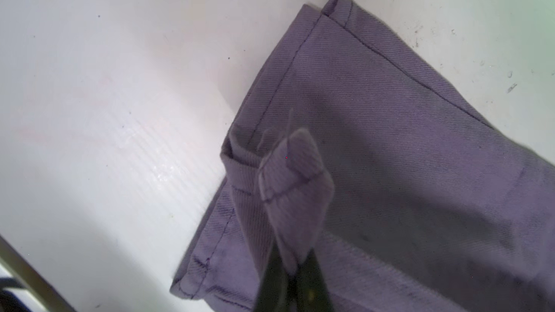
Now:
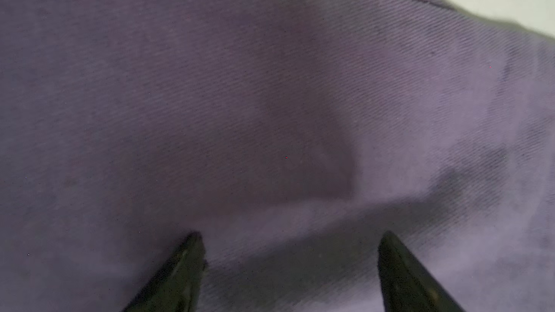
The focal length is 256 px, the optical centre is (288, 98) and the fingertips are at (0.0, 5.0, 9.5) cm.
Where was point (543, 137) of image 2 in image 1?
[541, 225]
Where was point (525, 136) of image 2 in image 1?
[528, 220]
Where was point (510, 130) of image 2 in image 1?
[519, 212]
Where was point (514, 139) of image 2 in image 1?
[520, 218]
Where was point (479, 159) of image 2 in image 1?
[497, 220]
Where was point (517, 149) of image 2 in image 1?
[521, 225]
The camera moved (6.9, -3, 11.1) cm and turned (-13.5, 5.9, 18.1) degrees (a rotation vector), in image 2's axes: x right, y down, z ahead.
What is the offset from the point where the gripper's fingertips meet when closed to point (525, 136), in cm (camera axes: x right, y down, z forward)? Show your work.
In image 1: (528, 220)
Lens distortion: small, but non-square pixels can throw off triangulation
Depth by eye ≈ 12.5 cm
Right of the camera = (x − centre x) × depth ÷ focal length = (525 − 288) × 12.5 ÷ 256 = 11.6 cm
Down from the camera = (y − centre y) × depth ÷ focal length = (136 − 98) × 12.5 ÷ 256 = 1.9 cm
Offset = (right, down, depth) − fingertips = (11.6, 1.9, 12.5) − (0.0, 5.0, 9.5) = (11.6, -3.1, 3.0) cm
Between the fingers? no
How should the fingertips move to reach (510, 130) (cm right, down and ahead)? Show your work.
In image 1: (519, 212)
Lens distortion: small, but non-square pixels can throw off triangulation
Depth by eye ≈ 12.3 cm
Right of the camera = (x − centre x) × depth ÷ focal length = (510 − 288) × 12.3 ÷ 256 = 10.7 cm
Down from the camera = (y − centre y) × depth ÷ focal length = (130 − 98) × 12.3 ÷ 256 = 1.5 cm
Offset = (right, down, depth) − fingertips = (10.7, 1.5, 12.3) − (0.0, 5.0, 9.5) = (10.7, -3.5, 2.8) cm
Between the fingers? no
